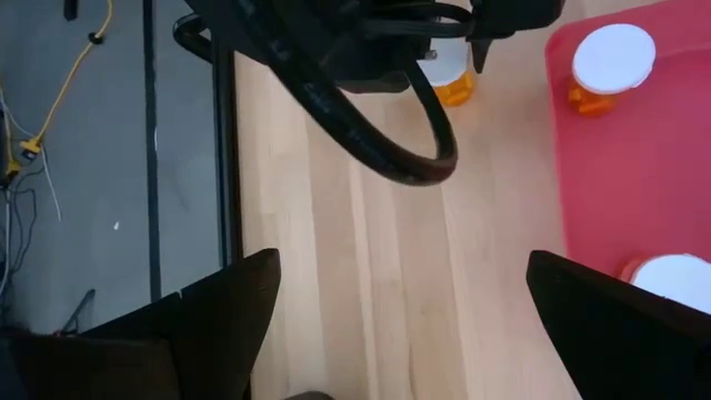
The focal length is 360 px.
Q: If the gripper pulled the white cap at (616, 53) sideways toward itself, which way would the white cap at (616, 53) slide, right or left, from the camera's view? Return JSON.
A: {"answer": "left"}
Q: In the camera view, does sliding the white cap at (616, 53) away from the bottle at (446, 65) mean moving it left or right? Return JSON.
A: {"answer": "right"}
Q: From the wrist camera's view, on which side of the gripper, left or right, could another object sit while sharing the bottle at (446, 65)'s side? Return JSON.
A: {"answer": "right"}
